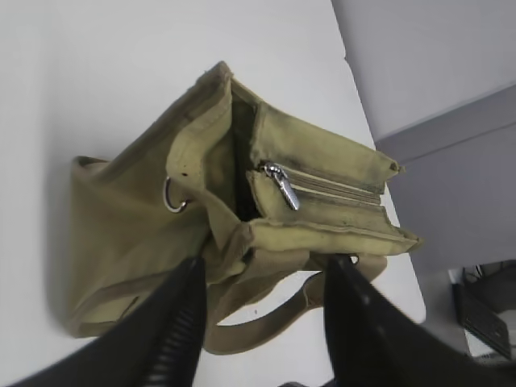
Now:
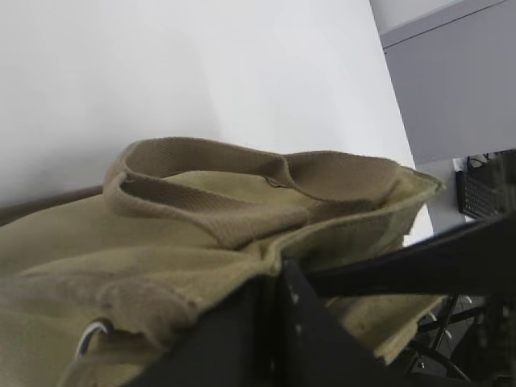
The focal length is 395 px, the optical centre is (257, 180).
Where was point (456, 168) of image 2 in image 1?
[453, 280]
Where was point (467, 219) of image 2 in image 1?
[468, 334]
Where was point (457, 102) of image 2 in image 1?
[447, 216]
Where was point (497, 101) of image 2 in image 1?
[482, 216]
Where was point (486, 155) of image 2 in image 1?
[481, 268]
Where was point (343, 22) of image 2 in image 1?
[347, 121]
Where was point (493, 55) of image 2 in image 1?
[473, 176]
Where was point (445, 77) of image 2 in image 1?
[435, 194]
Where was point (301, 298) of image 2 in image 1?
on the gripper
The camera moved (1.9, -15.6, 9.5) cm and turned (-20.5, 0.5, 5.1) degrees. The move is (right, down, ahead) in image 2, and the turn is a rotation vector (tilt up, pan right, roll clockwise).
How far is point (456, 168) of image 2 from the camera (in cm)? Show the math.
Match in image 1: (453, 280)
Lens distortion: small
With the camera's turn undone = (453, 280) rotated by (20.5, -0.5, -5.1) degrees = (447, 119)
Disparity in y = 119 - 168 = -49 px
Pixels from centre = 119 - 180 = -61 px
Depth = (focal length × move down - pixels from centre × move ahead) / disparity = (395 × (-15.6) - (-61) × 9.5) / (-49) = (-6162 - (-579.5)) / (-49) = -5582.5 / (-49) = 113.9 cm
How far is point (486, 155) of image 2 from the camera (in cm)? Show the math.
Match in image 1: (481, 268)
Lens distortion: small
With the camera's turn undone = (481, 268) rotated by (20.5, -0.5, -5.1) degrees = (476, 105)
Disparity in y = 105 - 155 = -50 px
Pixels from centre = 105 - 180 = -75 px
Depth = (focal length × move down - pixels from centre × move ahead) / disparity = (395 × (-15.6) - (-75) × 9.5) / (-50) = (-6162 - (-712.5)) / (-50) = -5449.5 / (-50) = 109.0 cm
